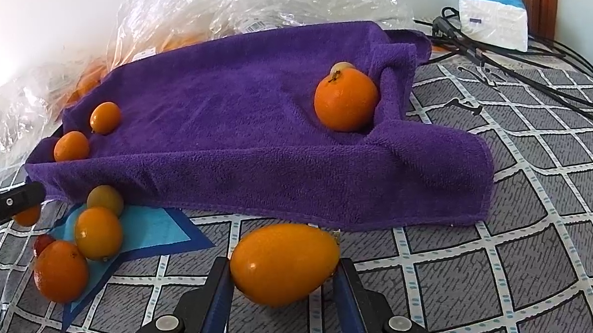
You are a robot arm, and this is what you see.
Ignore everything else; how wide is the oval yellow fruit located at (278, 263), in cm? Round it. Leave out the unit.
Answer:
4
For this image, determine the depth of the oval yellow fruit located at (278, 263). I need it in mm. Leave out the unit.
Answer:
102
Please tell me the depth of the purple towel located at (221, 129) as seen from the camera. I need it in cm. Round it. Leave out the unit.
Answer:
23
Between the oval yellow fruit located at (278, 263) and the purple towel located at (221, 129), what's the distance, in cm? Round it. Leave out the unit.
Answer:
16
